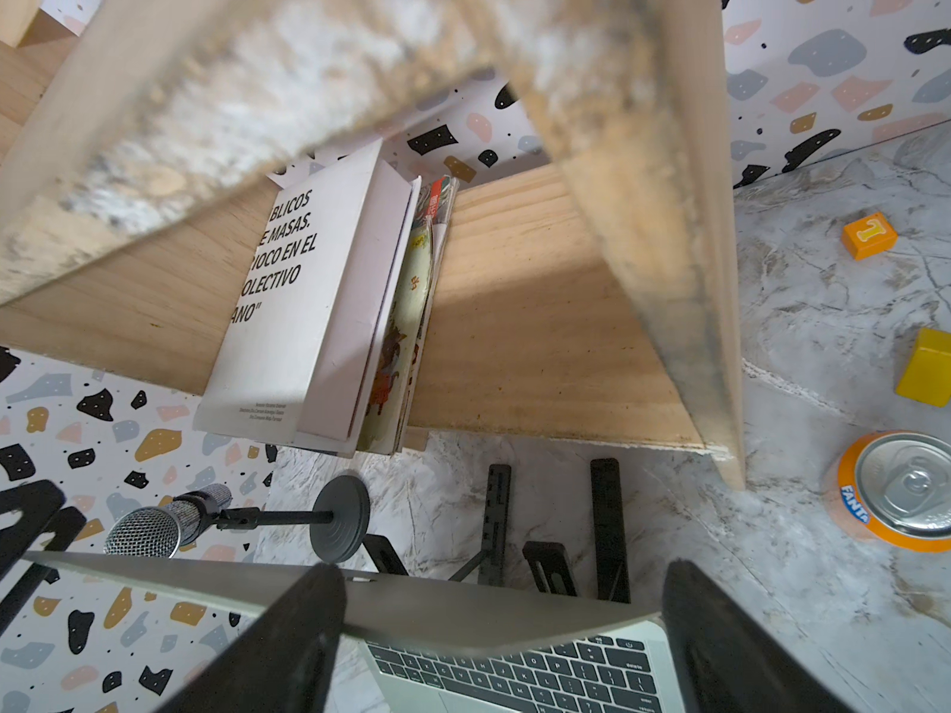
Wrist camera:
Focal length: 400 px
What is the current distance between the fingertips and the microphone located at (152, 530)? 40.7 cm
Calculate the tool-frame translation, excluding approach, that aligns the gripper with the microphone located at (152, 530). left by 30.9 cm, down by 19.4 cm
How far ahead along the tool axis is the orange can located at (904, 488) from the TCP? 11.1 cm
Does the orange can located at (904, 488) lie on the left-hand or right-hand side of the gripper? right
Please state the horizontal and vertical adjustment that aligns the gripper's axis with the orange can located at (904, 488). right by 22.6 cm, down by 7.8 cm
